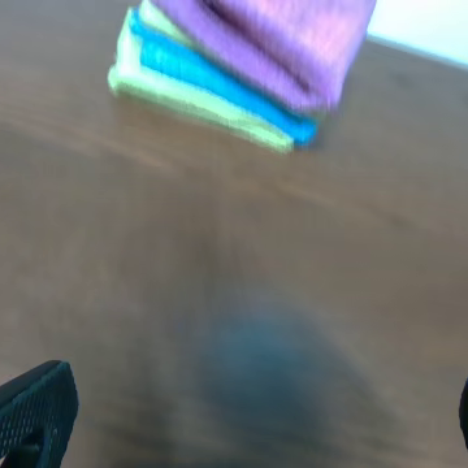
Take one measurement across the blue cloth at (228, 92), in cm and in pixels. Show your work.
True size: about 14.6 cm
Edge pixels: (143, 40), (308, 142)
Apparent size = sqrt((308 - 143)^2 + (142 - 40)^2) = 194 px
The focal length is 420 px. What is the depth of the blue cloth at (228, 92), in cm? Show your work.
Depth = focal length * true size / apparent size = 420 * 14.6 / 194 = 31.6 cm
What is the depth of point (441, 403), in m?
0.242
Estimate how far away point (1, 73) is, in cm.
32.8
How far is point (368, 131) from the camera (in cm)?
40.7
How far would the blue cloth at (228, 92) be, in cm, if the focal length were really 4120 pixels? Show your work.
Depth = focal length * true size / apparent size = 4120 * 14.6 / 194 = 310.1 cm
